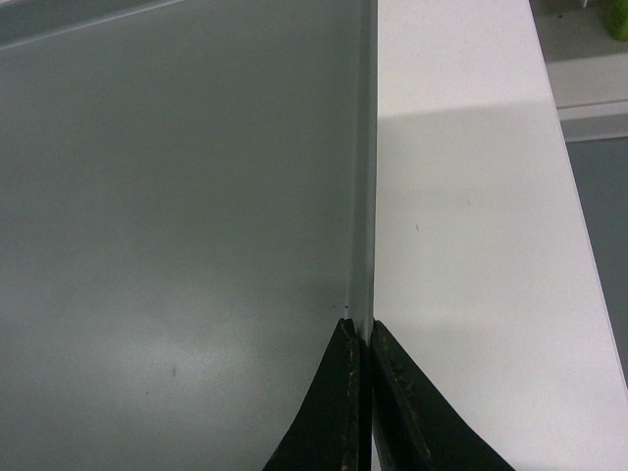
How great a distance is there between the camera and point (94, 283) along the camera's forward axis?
0.142m

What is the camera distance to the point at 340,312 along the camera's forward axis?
0.370 ft

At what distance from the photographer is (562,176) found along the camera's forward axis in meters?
0.262

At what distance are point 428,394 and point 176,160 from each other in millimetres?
128

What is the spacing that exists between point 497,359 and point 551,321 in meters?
0.038

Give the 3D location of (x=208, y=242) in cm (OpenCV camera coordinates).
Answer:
(-3.8, 0.0, 13.4)

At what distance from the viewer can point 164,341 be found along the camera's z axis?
12.4cm

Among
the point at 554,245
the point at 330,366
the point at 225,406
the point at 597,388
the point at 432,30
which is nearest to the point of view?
the point at 330,366

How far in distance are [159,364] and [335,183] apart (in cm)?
8.0

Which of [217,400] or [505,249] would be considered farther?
[505,249]

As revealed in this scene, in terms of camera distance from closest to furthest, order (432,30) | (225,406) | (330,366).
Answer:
1. (330,366)
2. (225,406)
3. (432,30)

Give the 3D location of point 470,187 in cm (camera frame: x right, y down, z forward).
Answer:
(10.4, -3.7, 27.3)

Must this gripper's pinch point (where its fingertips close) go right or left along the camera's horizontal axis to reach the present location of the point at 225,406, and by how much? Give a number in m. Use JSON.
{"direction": "left", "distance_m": 0.036}

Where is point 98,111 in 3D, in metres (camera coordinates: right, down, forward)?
(-0.104, -0.061, 0.182)

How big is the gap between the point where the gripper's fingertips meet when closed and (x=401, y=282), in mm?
158

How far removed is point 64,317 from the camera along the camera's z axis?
140mm

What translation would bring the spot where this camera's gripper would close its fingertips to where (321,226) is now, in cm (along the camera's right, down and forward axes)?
(-0.9, -2.8, 2.3)

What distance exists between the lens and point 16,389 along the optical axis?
136 millimetres

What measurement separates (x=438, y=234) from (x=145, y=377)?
20.0 centimetres

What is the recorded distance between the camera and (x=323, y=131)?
14.0 cm

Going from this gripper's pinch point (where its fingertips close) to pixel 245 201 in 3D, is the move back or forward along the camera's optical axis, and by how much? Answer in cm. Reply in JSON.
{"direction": "forward", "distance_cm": 3.5}

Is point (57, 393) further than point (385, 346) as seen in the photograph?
Yes

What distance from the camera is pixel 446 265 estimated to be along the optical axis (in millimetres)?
252

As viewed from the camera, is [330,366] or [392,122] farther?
[392,122]

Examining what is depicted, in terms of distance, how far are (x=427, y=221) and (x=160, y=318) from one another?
193 millimetres

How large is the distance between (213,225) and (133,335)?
1.75 inches

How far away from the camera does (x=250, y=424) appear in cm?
10.7
